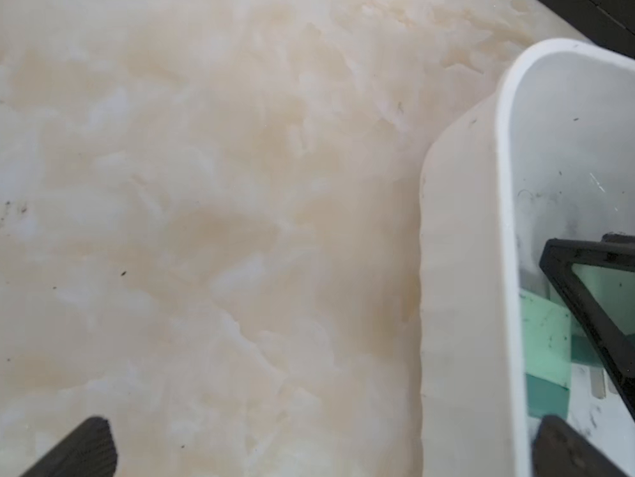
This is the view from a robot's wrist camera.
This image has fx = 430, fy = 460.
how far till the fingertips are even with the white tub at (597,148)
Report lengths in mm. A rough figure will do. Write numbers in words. One hundred forty-one millimetres.
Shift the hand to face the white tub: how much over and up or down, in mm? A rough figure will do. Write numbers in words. One hundred thirty-six millimetres to the right, then twelve millimetres up.
